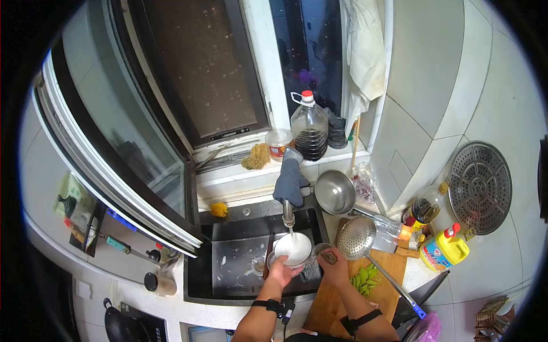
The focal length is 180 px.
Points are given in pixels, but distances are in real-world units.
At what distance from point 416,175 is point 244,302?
80.8 centimetres

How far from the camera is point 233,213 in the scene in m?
0.771

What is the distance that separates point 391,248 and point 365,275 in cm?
14.8

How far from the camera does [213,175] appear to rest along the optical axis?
723 mm

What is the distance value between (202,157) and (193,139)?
3.92 inches

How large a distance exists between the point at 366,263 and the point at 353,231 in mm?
136

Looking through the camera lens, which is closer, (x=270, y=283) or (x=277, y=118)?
(x=270, y=283)

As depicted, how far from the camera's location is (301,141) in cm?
63.5

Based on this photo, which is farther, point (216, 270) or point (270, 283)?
point (216, 270)

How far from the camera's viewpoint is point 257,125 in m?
0.744

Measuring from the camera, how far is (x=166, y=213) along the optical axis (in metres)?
0.349

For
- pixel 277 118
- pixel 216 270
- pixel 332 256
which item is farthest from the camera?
pixel 216 270

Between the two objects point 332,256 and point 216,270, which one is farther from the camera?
point 216,270

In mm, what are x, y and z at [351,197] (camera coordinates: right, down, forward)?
(273, 75, 672)

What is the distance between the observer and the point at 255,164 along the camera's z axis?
673mm

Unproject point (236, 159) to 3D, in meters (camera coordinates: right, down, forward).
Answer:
(-0.210, -0.088, 0.749)

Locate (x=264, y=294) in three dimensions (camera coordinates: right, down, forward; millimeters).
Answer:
(-52, 313, 397)

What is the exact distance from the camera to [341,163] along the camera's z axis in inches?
32.31

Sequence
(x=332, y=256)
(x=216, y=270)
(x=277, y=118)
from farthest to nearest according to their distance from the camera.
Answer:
(x=216, y=270) > (x=277, y=118) > (x=332, y=256)

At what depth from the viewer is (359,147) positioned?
70.0 cm

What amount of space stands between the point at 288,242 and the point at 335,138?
43.3cm

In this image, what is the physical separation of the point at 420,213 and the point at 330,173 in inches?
15.90

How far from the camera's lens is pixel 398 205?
591 mm
